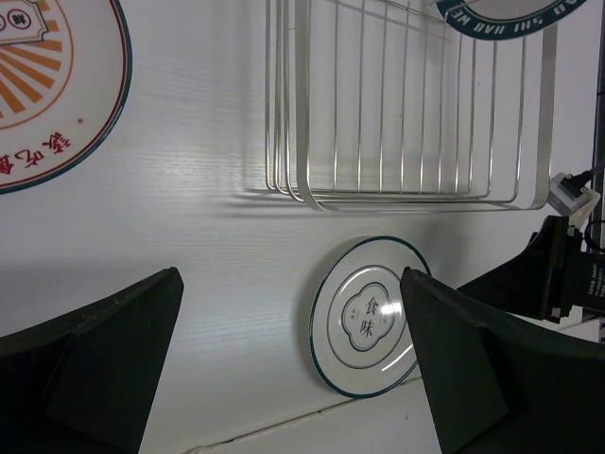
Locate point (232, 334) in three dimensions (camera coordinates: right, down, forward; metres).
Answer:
(-0.067, 0.097, 0.337)

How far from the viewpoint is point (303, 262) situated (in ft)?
1.219

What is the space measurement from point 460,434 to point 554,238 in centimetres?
32.4

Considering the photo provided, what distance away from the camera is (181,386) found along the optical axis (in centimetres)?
31.6

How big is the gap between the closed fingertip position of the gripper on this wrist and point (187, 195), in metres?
0.190

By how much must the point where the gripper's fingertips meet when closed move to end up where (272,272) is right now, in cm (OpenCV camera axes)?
(-2.5, 2.5, 20.5)

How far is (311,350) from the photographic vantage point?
0.378 m

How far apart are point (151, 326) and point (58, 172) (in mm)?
185

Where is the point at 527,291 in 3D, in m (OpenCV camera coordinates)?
(0.218, 0.063, 0.361)

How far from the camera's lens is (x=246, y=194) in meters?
0.335

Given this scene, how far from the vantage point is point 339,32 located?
0.375 meters

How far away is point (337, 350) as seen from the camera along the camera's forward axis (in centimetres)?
39.6

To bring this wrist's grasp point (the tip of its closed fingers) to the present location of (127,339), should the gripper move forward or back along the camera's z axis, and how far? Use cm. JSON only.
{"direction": "back", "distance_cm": 4.8}

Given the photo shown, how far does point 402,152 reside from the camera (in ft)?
1.407

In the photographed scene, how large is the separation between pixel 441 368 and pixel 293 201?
269mm

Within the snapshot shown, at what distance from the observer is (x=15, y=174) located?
0.779 ft

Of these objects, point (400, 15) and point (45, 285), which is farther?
point (400, 15)

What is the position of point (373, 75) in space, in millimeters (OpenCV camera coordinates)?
(74, -165, 401)

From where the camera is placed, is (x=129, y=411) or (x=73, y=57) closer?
(x=129, y=411)

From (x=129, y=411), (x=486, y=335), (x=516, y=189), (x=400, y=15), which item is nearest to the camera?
(x=486, y=335)

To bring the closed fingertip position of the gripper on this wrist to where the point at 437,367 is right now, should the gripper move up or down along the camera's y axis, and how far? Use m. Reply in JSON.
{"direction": "down", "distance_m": 0.023}

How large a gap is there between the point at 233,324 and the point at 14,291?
16.6 cm

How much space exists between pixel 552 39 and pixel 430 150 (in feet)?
1.088

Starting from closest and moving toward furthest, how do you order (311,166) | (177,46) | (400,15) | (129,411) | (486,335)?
(486,335)
(129,411)
(177,46)
(311,166)
(400,15)

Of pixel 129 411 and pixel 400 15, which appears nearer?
pixel 129 411

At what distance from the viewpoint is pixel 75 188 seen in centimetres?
26.7

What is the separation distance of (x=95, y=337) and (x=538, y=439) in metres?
0.095
